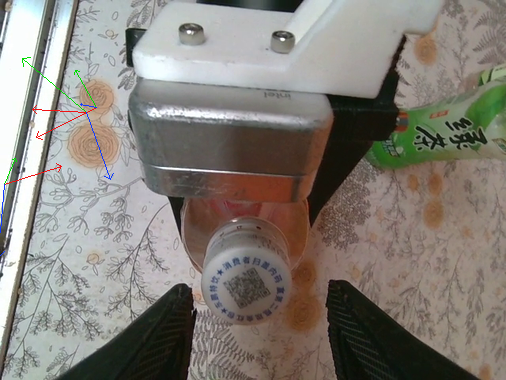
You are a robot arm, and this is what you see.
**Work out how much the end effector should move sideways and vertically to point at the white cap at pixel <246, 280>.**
Shift 0.004 meters to the left and 0.005 meters up.

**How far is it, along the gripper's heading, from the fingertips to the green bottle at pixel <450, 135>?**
0.182 meters along the approach axis.

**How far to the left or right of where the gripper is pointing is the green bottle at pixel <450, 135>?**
That's 0.164 meters to the right.

